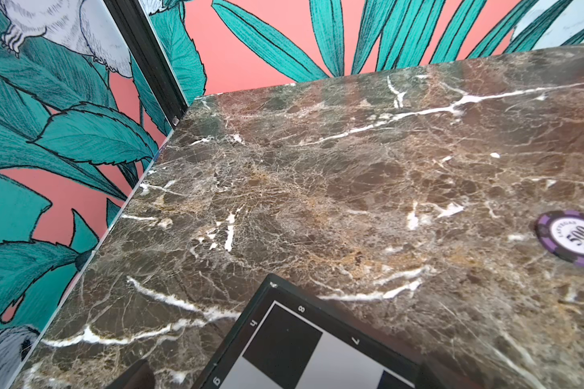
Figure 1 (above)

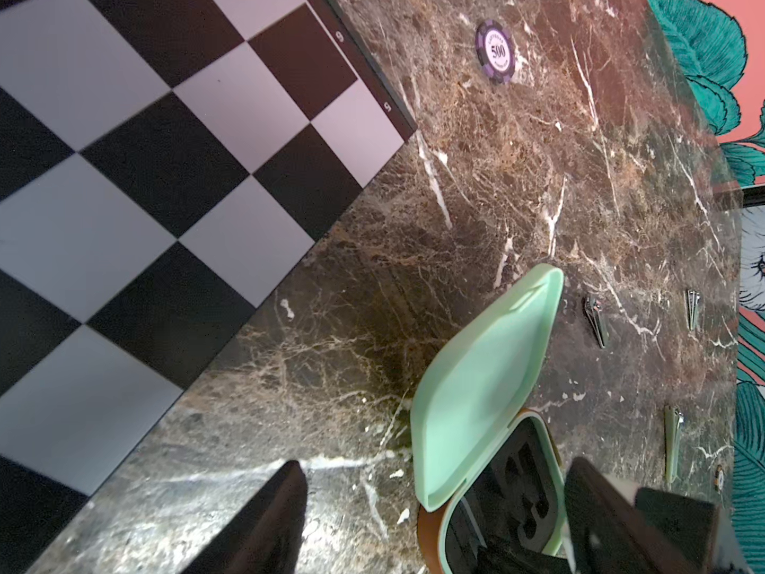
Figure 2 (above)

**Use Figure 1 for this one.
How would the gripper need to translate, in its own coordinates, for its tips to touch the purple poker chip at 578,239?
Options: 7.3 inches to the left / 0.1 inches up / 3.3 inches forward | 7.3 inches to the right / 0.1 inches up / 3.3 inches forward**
7.3 inches to the right / 0.1 inches up / 3.3 inches forward

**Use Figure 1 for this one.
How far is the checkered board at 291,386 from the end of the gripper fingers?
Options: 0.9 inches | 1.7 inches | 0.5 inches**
1.7 inches

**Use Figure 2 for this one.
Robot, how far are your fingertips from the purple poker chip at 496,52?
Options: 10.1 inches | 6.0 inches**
10.1 inches

